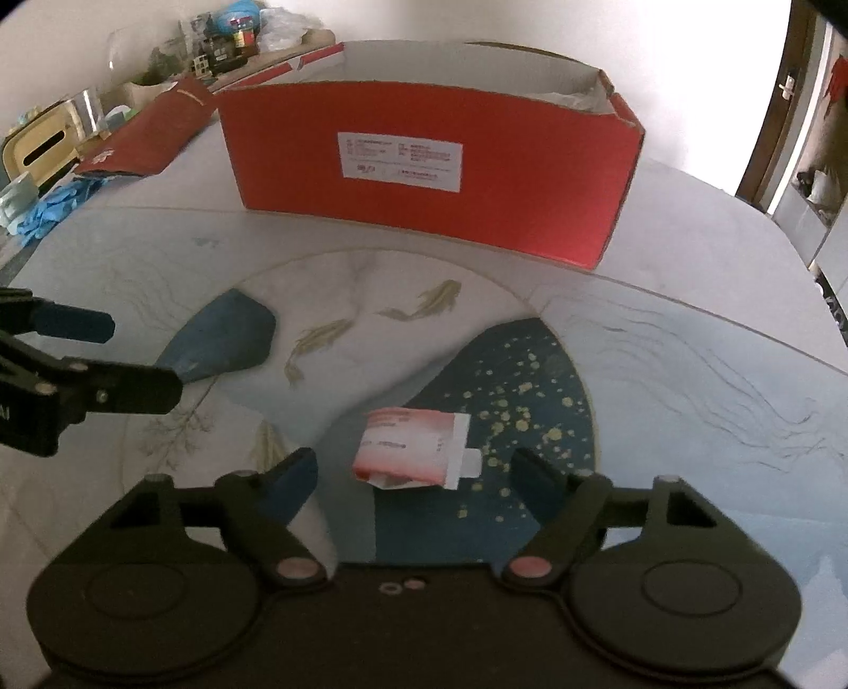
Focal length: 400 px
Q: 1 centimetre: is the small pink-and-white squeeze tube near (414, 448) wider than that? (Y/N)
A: Y
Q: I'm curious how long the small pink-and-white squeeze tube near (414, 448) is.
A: approx. 4.8 centimetres
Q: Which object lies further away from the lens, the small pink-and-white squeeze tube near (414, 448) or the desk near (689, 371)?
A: the desk
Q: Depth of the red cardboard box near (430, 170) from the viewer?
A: approx. 22.2 centimetres
